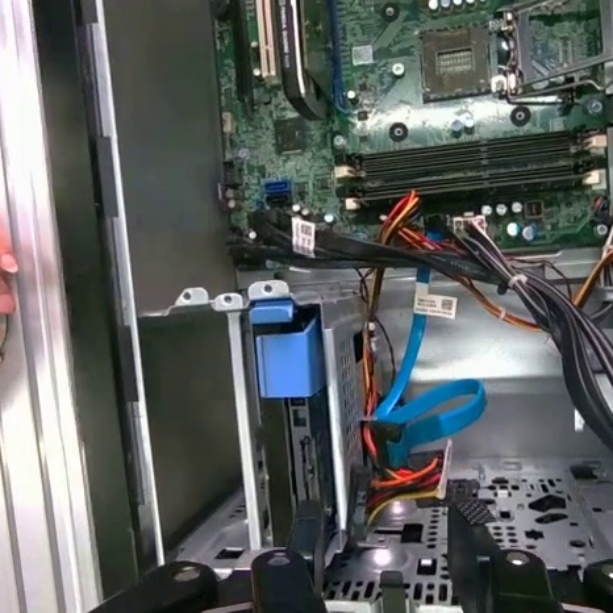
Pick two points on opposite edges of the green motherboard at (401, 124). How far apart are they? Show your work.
True size ≈ 24.4 cm
Edges: (222, 124), (609, 124)
Size in the image = 609 - 222 = 387 px
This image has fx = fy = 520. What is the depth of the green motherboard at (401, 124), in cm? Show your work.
Distance from the camera = focal length * true size / size in the image = 520 * 24.4 / 387 = 32.8 cm
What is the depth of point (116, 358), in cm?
21.3
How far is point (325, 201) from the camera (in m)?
0.345
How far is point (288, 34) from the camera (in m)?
0.272
